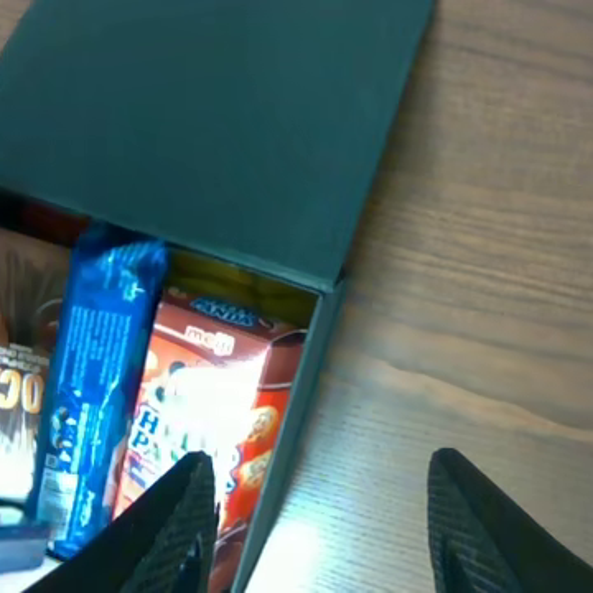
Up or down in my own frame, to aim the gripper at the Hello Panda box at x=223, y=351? Down
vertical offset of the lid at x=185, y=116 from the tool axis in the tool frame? Up 4.3 cm
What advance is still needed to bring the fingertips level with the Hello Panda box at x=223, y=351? 13.8 cm
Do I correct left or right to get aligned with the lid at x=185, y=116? Left
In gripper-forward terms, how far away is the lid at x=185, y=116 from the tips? 19.5 cm
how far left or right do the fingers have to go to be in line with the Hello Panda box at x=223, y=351 Left 4.2 cm
